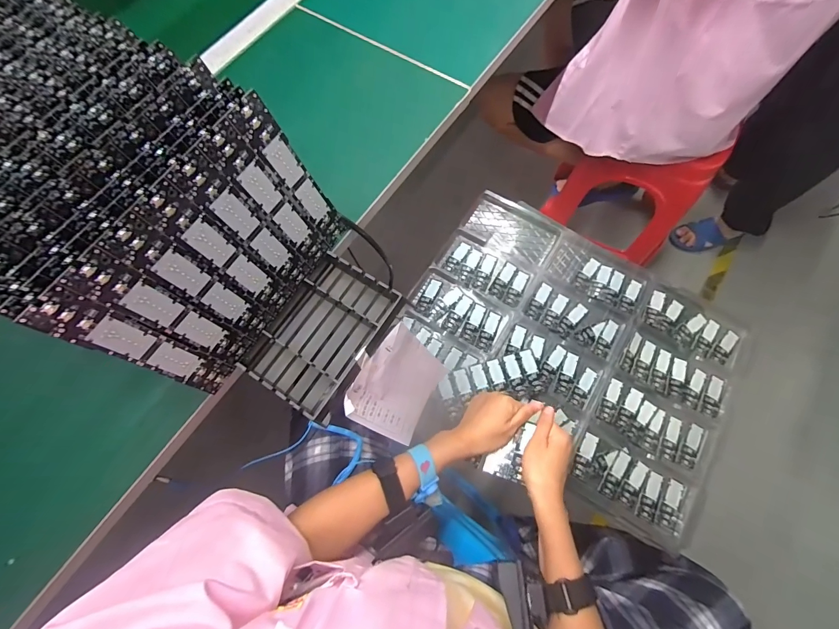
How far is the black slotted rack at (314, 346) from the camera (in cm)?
35.8
